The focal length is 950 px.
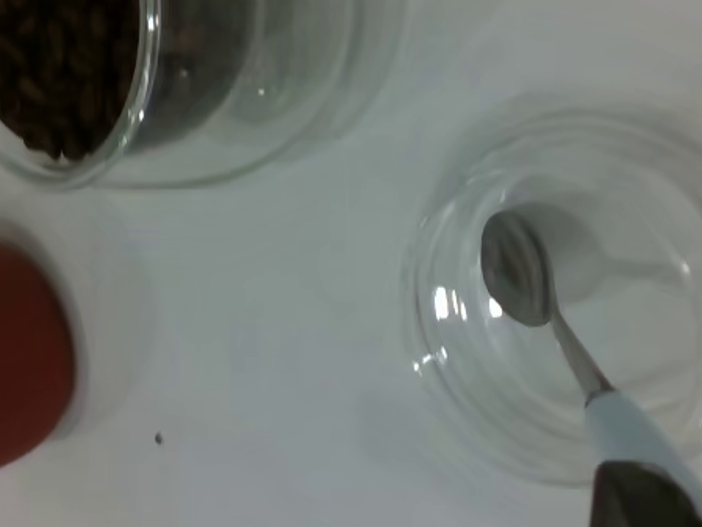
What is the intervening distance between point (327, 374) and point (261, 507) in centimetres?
6.1

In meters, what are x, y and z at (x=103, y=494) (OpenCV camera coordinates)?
(-0.096, 0.091, 0.370)

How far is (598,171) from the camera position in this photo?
0.725 feet

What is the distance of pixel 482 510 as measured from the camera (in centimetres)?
25.9

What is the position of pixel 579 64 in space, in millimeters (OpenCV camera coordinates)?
(52, -45, 219)

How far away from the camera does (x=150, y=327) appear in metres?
0.331

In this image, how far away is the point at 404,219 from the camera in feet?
0.840

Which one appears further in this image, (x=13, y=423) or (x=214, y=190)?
(x=13, y=423)

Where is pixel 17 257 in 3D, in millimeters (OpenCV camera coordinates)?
(-128, -2, 363)

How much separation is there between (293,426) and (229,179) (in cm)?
8.0

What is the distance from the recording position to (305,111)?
0.269 meters

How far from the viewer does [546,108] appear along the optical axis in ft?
0.741

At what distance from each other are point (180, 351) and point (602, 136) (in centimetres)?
16.7

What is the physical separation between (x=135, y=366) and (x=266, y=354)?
0.067 m

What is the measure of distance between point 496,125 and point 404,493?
4.33 inches

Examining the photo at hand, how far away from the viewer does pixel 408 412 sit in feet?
0.879

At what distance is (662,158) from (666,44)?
0.024 metres

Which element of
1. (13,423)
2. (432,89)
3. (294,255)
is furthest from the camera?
(13,423)

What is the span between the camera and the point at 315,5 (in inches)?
10.21

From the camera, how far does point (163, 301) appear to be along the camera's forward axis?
324 mm

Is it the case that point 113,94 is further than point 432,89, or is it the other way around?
point 432,89

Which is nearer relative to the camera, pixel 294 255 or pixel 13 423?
pixel 294 255

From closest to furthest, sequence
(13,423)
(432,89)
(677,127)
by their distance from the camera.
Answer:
(677,127) < (432,89) < (13,423)
